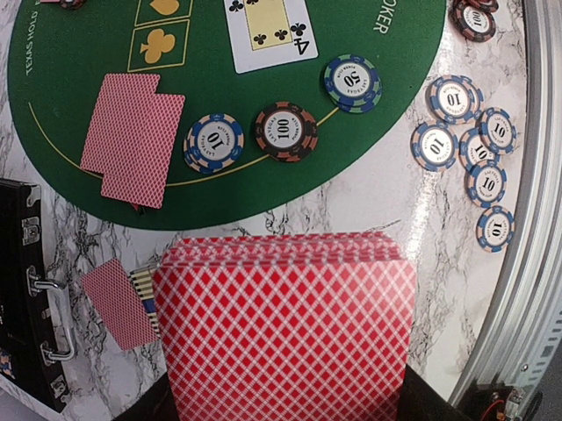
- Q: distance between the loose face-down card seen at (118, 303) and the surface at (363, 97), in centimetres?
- Roughly 27.8cm in a straight line.
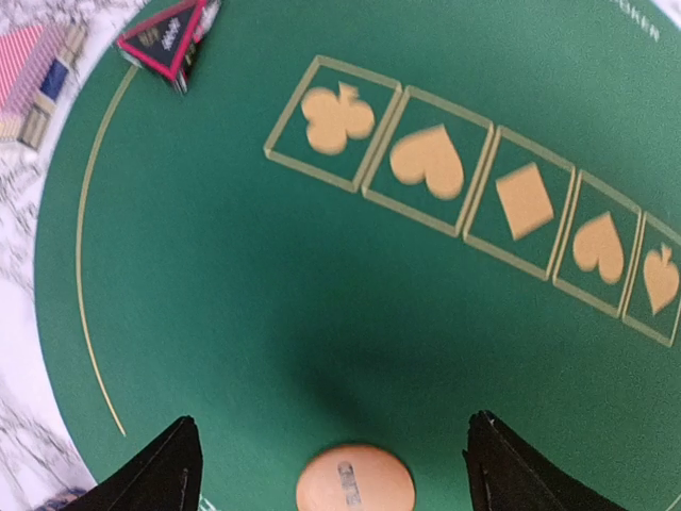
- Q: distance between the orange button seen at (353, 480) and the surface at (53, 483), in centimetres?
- Roughly 17.1cm in a straight line.
